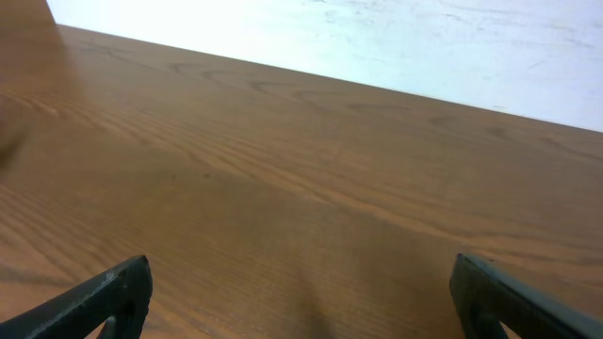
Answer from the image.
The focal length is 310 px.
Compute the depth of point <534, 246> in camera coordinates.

The depth of point <534, 246> is 30.3 centimeters.

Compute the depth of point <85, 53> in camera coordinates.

The depth of point <85, 53> is 68.9 centimeters.

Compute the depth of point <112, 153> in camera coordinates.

The depth of point <112, 153> is 39.8 centimeters.

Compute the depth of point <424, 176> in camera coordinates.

The depth of point <424, 176> is 38.5 centimeters.

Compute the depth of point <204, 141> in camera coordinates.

The depth of point <204, 141> is 42.7 centimeters.

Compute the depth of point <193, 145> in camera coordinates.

The depth of point <193, 145> is 41.8 centimeters.

